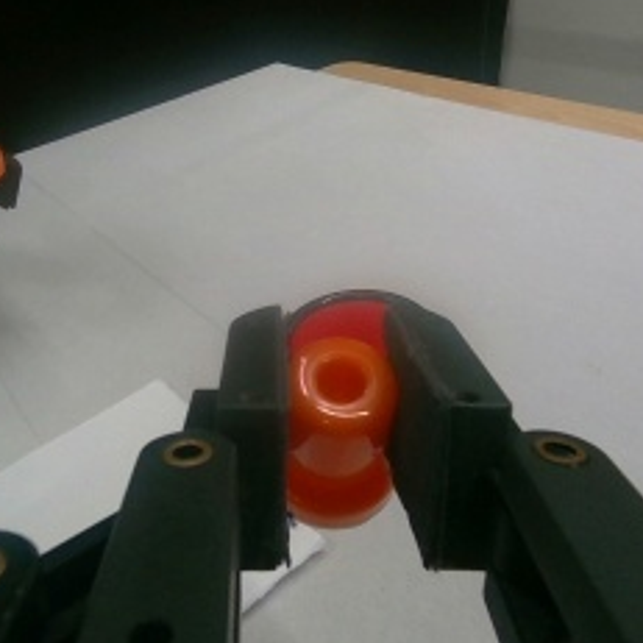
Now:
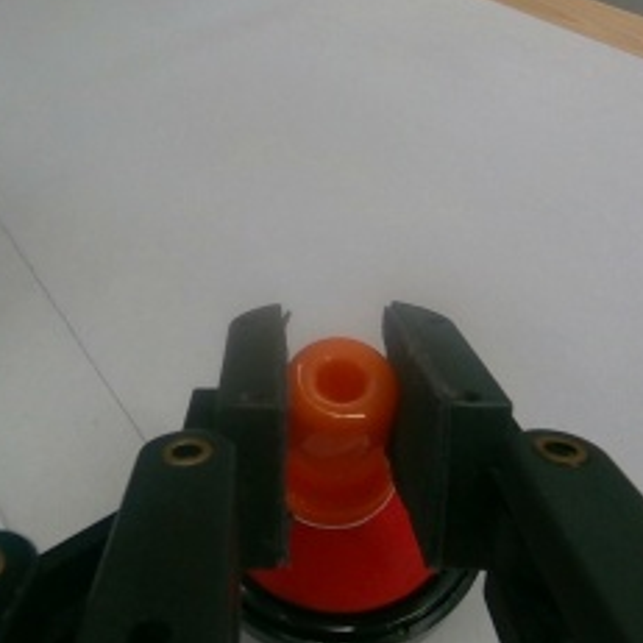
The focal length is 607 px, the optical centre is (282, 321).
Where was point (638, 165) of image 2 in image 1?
[540, 180]
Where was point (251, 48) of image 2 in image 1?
[273, 145]
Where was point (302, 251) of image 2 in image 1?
[322, 249]
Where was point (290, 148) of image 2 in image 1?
[308, 197]
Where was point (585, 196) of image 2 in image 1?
[504, 200]
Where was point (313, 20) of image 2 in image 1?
[313, 124]
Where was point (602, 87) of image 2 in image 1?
[517, 140]
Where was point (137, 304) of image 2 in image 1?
[223, 286]
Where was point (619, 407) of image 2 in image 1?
[524, 300]
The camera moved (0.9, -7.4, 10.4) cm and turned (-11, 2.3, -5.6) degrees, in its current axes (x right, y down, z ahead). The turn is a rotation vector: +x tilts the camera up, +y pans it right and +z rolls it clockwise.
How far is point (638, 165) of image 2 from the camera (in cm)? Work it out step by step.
Same point in image 1: (540, 180)
Lens distortion: small
With the camera's turn undone = (540, 180) rotated by (11, -2.3, 5.6) degrees = (545, 80)
Parallax in x = 545 - 638 = -93 px
Pixels from centre = 545 - 282 = 263 px
Depth = (focal length * move right - pixels from centre * move ahead) / parallax = (607 * 0.9 - 263 * 10.4) / (-93) = (546.3 - 2735.2) / (-93) = -2188.9 / (-93) = 23.5 cm
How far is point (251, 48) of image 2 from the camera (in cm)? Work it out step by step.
Same point in image 1: (273, 145)
Lens distortion: small
With the camera's turn undone = (273, 145) rotated by (11, -2.3, 5.6) degrees = (272, 8)
Parallax in y = 8 - 48 = -40 px
Pixels from centre = 8 - 321 = -313 px
Depth = (focal length * move down - pixels from centre * move ahead) / parallax = (607 * (-7.4) - (-313) * 10.4) / (-40) = (-4491.8 - (-3255.2)) / (-40) = -1236.6 / (-40) = 30.9 cm
